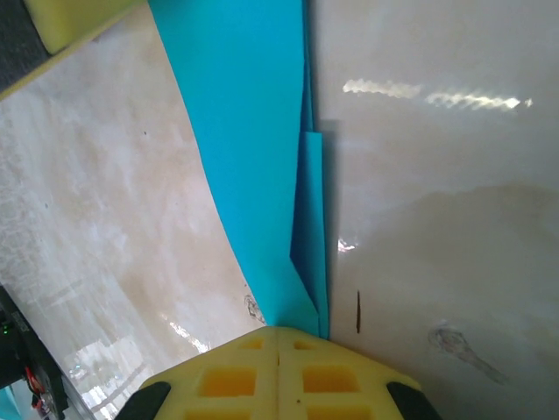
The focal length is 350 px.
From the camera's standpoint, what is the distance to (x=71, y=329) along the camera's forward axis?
0.786 ft

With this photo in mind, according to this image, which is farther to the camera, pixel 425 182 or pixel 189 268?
pixel 189 268

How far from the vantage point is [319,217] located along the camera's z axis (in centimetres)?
7.2

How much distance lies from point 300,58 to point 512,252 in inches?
1.92

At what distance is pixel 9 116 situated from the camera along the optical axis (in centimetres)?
21.0

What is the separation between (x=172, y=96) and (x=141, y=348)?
121mm

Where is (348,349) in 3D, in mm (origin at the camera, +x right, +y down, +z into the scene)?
(15, 31, 76)

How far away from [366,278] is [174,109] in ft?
0.230

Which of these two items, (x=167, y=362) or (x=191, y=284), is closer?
(x=191, y=284)

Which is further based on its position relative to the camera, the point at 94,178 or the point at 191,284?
the point at 94,178

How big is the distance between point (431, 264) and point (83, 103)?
140 millimetres

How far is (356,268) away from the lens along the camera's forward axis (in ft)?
0.234

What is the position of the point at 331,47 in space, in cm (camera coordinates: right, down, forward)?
(1.0, -3.0, 6.3)

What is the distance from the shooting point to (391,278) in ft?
0.219

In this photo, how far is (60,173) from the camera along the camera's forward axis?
17.5 centimetres

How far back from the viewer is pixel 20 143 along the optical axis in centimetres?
20.9

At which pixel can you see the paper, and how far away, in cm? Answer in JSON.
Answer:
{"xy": [253, 149], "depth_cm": 7.7}

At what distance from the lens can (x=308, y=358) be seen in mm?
72
